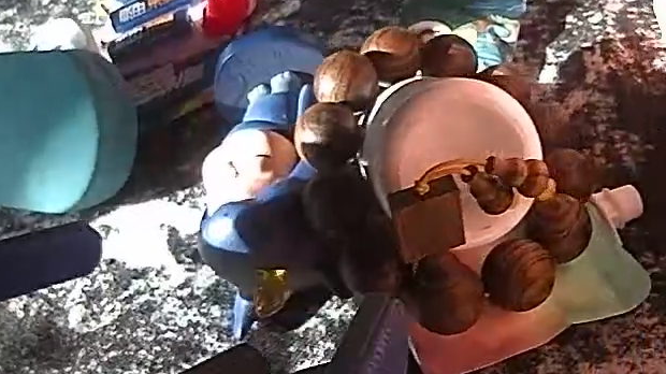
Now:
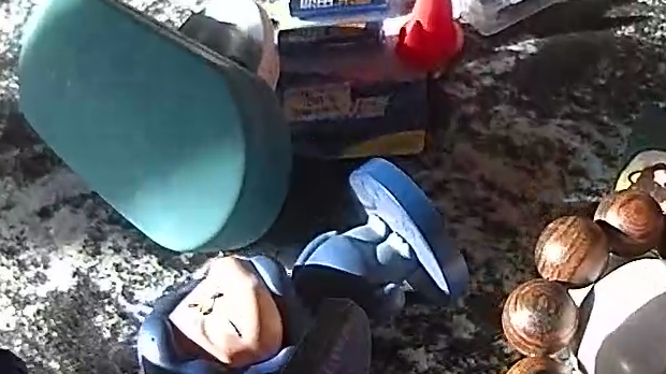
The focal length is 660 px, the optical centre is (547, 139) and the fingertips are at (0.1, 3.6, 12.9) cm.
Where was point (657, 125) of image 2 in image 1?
[422, 6]
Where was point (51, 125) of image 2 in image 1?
out of view
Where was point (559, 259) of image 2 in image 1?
[332, 86]
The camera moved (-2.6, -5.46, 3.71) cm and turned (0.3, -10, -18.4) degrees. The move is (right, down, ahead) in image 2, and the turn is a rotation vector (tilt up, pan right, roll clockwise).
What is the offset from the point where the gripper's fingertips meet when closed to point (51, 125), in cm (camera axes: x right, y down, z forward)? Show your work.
Match in image 1: out of view, so can't triangulate
Depth by eye ≈ 16.5 cm
Right of the camera ≈ -15.7 cm
Down from the camera ≈ -0.4 cm
From the fingertips = (right, down, depth) - fingertips = (-15.7, -0.4, 16.5) - (0.1, 3.6, 12.9) = (-15.8, -4.0, 3.6) cm
Between the fingers? no
